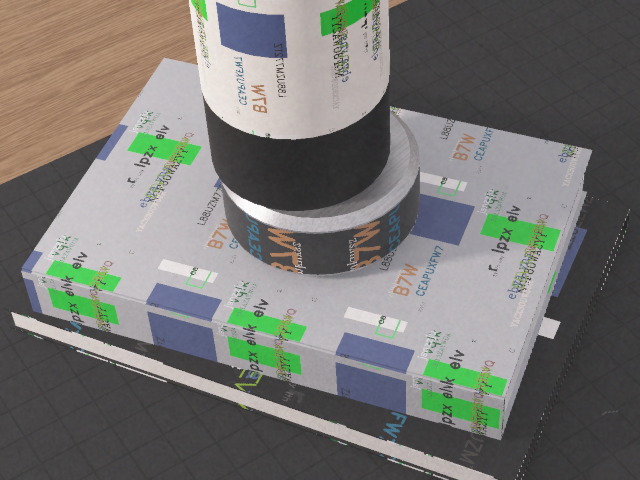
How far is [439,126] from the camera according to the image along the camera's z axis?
66.3cm

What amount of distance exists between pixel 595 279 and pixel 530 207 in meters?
0.044

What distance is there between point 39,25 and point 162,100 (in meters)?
1.289

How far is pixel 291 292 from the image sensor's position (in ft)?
1.963

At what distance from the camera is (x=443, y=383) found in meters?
0.564

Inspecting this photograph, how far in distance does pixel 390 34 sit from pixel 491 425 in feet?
0.907

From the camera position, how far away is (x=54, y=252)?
2.034 feet

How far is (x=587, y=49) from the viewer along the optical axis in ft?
2.490

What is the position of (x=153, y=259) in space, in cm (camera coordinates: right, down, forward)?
(-7.1, 0.8, 61.5)

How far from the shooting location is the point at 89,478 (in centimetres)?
59.0

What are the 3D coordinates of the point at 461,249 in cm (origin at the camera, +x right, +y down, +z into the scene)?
(6.0, 0.4, 61.0)

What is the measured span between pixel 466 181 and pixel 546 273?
0.207ft

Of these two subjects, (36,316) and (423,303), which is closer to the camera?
(423,303)

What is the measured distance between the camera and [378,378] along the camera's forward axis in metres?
0.577

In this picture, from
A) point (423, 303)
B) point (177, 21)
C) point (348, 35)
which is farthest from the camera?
point (177, 21)

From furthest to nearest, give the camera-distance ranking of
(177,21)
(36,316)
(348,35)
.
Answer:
1. (177,21)
2. (36,316)
3. (348,35)

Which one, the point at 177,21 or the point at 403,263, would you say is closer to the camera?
the point at 403,263

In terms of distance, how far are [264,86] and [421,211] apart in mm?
122

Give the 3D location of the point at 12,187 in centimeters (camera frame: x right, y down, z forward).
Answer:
(-15.2, -2.6, 70.9)

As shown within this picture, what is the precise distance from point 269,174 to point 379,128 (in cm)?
4.8

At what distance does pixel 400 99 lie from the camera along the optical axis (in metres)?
0.739

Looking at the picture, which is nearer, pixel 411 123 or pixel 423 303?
pixel 423 303

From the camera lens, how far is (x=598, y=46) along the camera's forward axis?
76.0 cm
